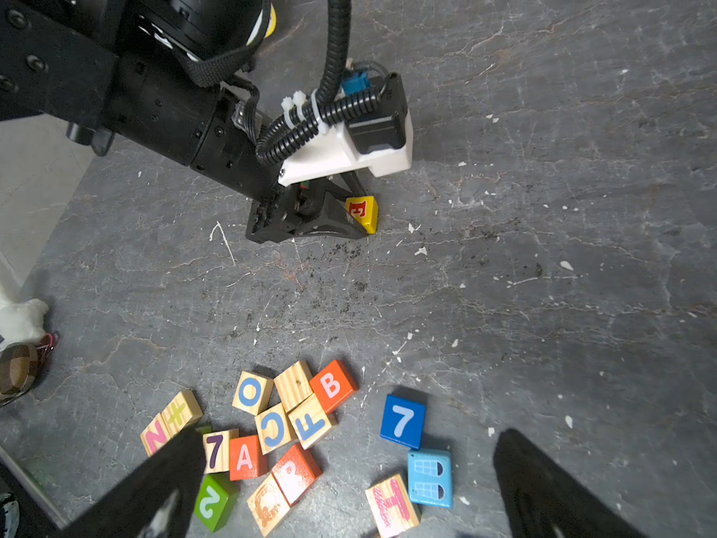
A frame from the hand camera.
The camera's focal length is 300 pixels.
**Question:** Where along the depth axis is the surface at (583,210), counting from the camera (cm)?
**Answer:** roughly 24.4 centimetres

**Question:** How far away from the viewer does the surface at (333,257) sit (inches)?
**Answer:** roughly 12.0 inches

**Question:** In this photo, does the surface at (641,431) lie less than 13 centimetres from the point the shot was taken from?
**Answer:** no

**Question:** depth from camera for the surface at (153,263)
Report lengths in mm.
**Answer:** roughly 388 millimetres

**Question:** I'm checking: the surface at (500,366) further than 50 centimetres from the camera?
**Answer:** no

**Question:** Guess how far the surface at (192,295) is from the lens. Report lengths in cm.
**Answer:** roughly 34.9 centimetres

